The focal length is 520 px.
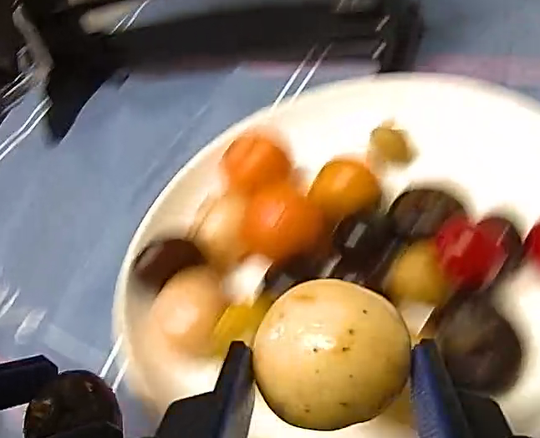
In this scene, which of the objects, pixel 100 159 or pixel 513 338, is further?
pixel 100 159

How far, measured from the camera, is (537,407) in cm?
16.5

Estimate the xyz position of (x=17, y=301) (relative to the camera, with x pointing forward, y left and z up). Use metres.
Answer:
(0.333, 0.182, -0.057)

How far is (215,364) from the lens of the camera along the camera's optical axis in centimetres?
24.4

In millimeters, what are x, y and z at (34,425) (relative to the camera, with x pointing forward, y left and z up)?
(161, 87, -73)

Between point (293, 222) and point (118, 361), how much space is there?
129 millimetres

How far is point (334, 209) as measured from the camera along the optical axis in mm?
251

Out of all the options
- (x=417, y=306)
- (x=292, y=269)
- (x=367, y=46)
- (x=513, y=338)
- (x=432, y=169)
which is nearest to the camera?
(x=513, y=338)

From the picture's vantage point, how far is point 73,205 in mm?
385

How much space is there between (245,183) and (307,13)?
16.6 cm

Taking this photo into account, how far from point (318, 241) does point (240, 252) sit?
0.047 m

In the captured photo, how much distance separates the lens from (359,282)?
0.742 ft

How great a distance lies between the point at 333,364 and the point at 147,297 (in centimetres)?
17.6

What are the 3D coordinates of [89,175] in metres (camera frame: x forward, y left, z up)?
(0.406, 0.150, 0.035)

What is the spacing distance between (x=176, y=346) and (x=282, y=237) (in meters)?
0.073

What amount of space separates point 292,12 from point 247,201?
0.195 metres

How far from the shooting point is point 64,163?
436 millimetres

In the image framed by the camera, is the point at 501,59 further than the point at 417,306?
Yes

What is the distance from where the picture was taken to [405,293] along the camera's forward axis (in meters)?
0.220

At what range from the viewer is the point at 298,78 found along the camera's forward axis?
41.2cm

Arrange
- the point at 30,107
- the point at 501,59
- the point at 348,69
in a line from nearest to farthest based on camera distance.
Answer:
the point at 501,59
the point at 348,69
the point at 30,107

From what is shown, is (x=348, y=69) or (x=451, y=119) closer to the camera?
(x=451, y=119)

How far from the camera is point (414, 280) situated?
218 millimetres
